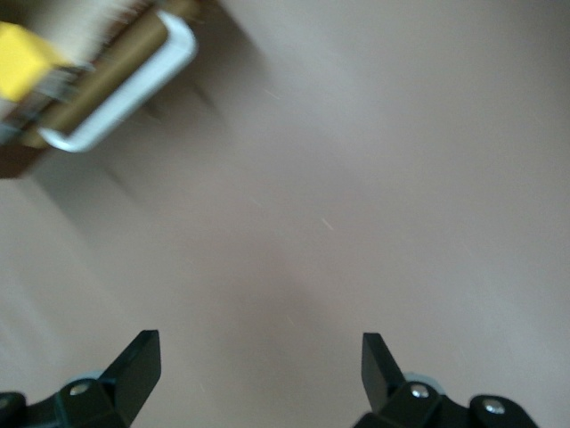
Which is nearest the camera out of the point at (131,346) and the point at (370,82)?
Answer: the point at (131,346)
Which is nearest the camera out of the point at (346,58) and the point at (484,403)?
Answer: the point at (484,403)
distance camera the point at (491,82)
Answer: 17.1 in
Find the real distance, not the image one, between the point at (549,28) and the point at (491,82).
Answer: 3.6 in
